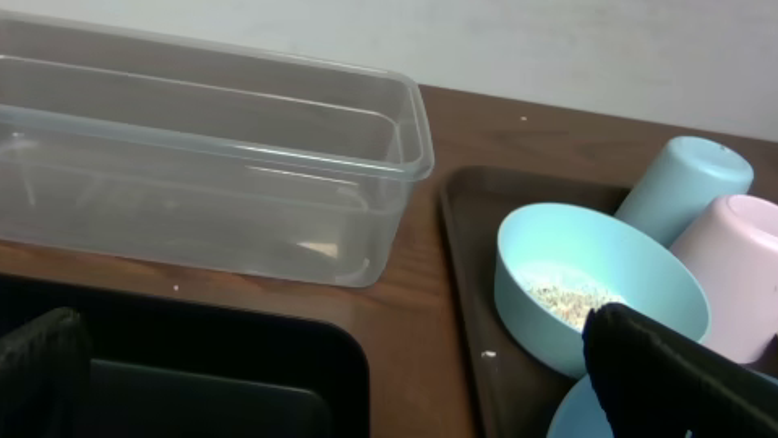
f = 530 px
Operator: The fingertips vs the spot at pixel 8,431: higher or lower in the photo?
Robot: higher
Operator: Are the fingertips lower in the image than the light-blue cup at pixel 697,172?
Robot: yes
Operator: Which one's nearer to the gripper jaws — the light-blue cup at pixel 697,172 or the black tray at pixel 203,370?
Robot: the black tray
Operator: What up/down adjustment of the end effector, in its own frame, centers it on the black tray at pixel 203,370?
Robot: 0.140 meters down
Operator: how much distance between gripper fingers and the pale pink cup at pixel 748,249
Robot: 0.308 meters
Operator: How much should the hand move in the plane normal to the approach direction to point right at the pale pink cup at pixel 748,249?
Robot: 0.232 meters right, then 0.110 meters down
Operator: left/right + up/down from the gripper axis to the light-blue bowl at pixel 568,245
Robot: 0.153 meters right, then 0.142 meters down
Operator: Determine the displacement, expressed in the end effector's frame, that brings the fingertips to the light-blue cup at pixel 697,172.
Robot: 0.246 meters right, then 0.101 meters down, then 0.244 meters forward
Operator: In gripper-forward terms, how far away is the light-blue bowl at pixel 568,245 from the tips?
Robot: 0.217 meters
